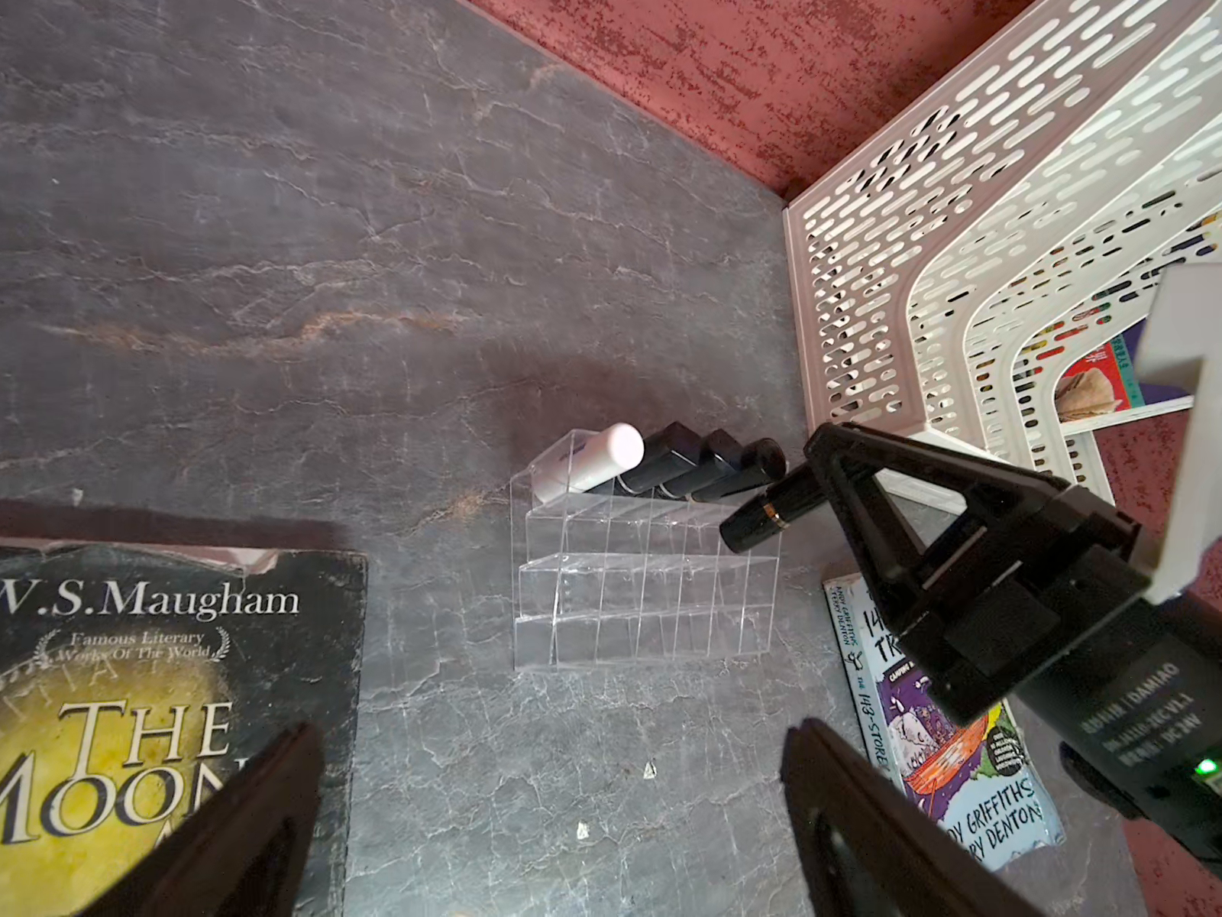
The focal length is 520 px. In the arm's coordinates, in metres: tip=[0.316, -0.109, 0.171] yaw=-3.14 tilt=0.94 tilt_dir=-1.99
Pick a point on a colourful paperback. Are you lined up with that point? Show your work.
Colourful paperback: at (952, 753)
Going straight down, the gripper lands at: (375, 696)
Error right in the image ≈ 0.401 m
Error up in the image ≈ -0.047 m
Image right, in the arm's axes = (cos(yaw), sin(yaw)) = (cos(-3.14), sin(-3.14)) = (-1.000, -0.002)
Image up, in the arm's axes = (-sin(yaw), cos(yaw)) = (0.002, -1.000)
Move = error right × image right + error up × image up = 0.401 × (-1.000, -0.002) + (-0.047) × (0.002, -1.000) = (-0.401, 0.046) m
Target = tip + move = (0.316, -0.109) + (-0.401, 0.046) = (-0.085, -0.063) m
Length of the move = √((-0.401)² + 0.046²) = 0.404 m
Lined up (within 0.02 m)? 0.404 ≥ 0.02, so no
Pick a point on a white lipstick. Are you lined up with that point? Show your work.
White lipstick: at (599, 461)
Going straight down, the gripper lands at: (375, 696)
Error right in the image ≈ 0.060 m
Error up in the image ≈ 0.085 m
Image right, in the arm's axes = (cos(yaw), sin(yaw)) = (cos(-3.14), sin(-3.14)) = (-1.000, -0.002)
Image up, in the arm's axes = (-sin(yaw), cos(yaw)) = (0.002, -1.000)
Move = error right × image right + error up × image up = 0.060 × (-1.000, -0.002) + 0.085 × (0.002, -1.000) = (-0.060, -0.085) m
Target = tip + move = (0.316, -0.109) + (-0.060, -0.085) = (0.256, -0.194) m
Length of the move = √((-0.060)² + (-0.085)²) = 0.104 m
Lined up (within 0.02 m)? 0.104 ≥ 0.02, so no
